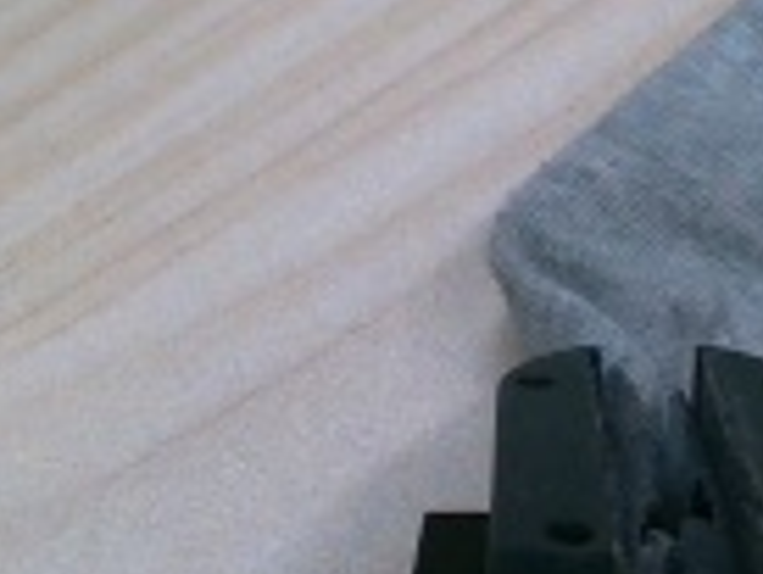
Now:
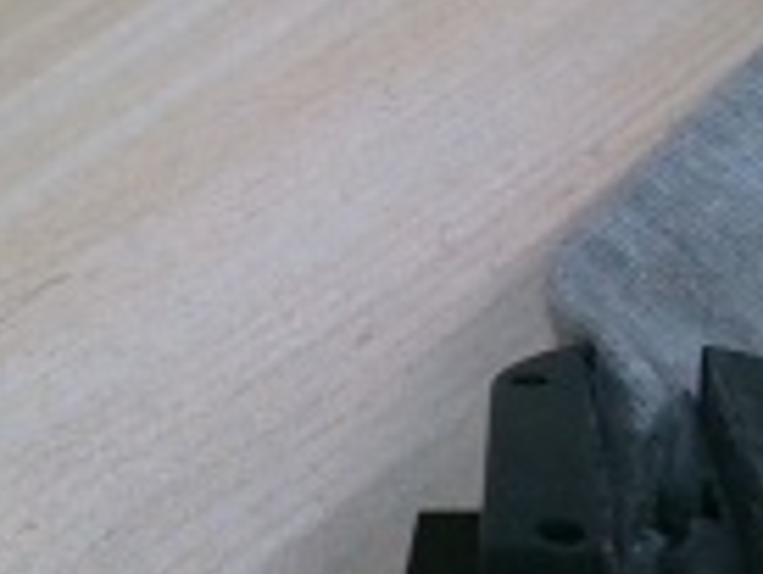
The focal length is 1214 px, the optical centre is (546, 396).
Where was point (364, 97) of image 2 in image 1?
out of view
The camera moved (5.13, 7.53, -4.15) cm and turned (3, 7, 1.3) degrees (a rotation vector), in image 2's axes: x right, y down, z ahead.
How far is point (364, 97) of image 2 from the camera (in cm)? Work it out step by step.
Same point in image 1: out of view, so can't triangulate
Estimated depth ≈ 15.0 cm
